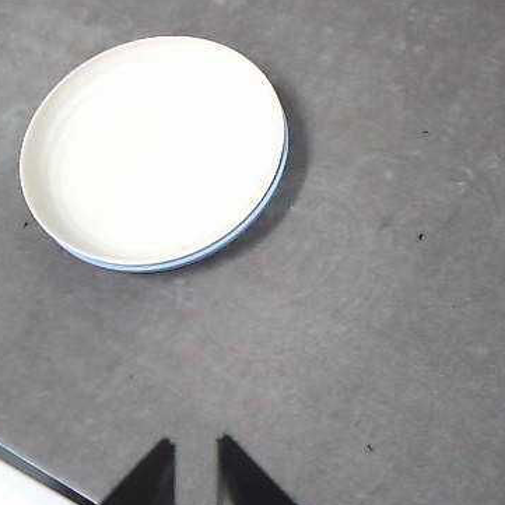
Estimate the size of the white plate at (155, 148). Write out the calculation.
True size ≈ 19.9 cm
Edge pixels: (62, 245), (247, 60)
Size in pixels = √((247 − 62)² + (245 − 60)²) = 262 px
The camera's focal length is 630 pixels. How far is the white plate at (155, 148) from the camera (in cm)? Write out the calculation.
Distance from the camera = focal length × true size ÷ size in pixels = 630 × 19.9 ÷ 262 = 47.9 cm
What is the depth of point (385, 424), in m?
0.379
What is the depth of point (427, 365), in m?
0.388
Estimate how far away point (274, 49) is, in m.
0.530
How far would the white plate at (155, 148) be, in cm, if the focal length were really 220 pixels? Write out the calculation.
Distance from the camera = focal length × true size ÷ size in pixels = 220 × 19.9 ÷ 262 = 16.7 cm
